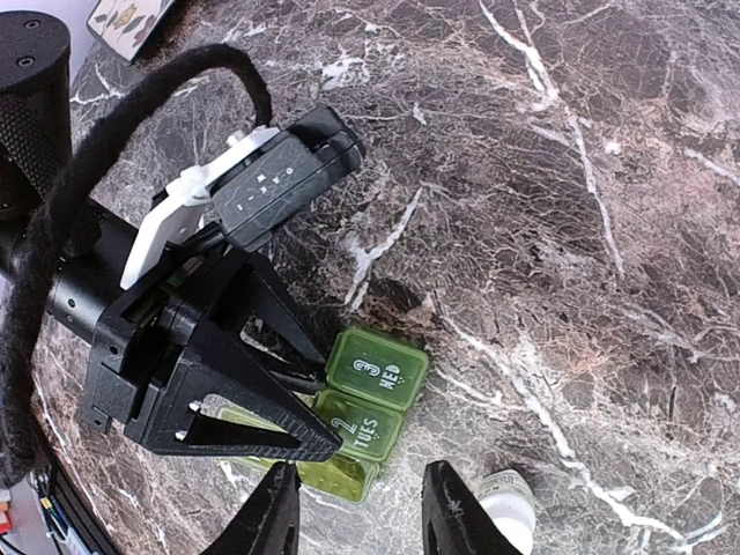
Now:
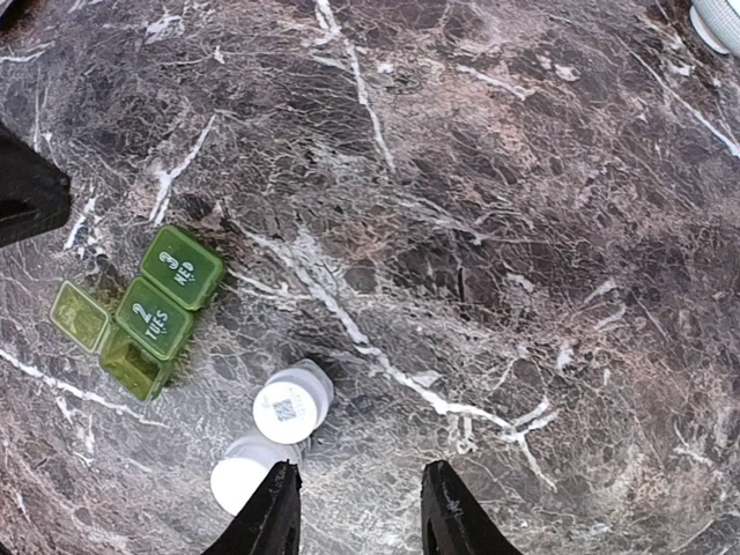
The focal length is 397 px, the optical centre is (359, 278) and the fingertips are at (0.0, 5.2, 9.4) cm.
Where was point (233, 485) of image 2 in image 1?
out of view
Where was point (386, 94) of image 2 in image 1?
[616, 181]
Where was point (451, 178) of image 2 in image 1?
[678, 288]
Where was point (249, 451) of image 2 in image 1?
out of view
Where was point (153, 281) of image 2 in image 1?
[351, 392]
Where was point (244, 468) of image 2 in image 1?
out of view
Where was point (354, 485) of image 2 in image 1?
out of view
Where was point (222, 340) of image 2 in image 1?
[423, 441]
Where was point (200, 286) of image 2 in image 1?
[410, 387]
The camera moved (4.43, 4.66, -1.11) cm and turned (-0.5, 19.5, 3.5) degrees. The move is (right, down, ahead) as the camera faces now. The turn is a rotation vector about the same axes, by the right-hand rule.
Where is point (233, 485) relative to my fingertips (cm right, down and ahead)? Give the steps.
Same point in image 1: out of view, so can't triangulate
Depth ≈ 13.5 cm
Right of the camera ≈ -4.9 cm
Down from the camera ≈ 8.0 cm
Offset = (right, down, depth) - fingertips = (-4.9, 8.0, 13.5) - (0.0, 5.2, 9.4) = (-4.9, 2.8, 4.1) cm
Would closing now pinch that exact spot? no
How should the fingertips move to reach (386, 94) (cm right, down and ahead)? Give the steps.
Same point in image 1: (616, 181)
Lens distortion: large, but it has little effect on this depth
Corrected for the turn = (616, 181) rotated by (0.5, -19.5, -3.5) degrees = (449, 181)
Shift in y = 181 - 94 = 87 px
Pixels from centre = 181 - 278 = -97 px
Depth = (focal length · move down - pixels from centre · move ahead) / shift = (397 · 4.66 - (-97) · (-1.11)) / 87 = (1850.02 - 107.67) / 87 = 1742.35 / 87 = 20.0 cm
Right of the camera ≈ 1.5 cm
Down from the camera ≈ -10.0 cm
Offset = (right, down, depth) - fingertips = (1.5, -10.0, 20.0) - (0.0, 5.2, 9.4) = (1.5, -15.2, 10.6) cm
Would closing now pinch that exact spot? no
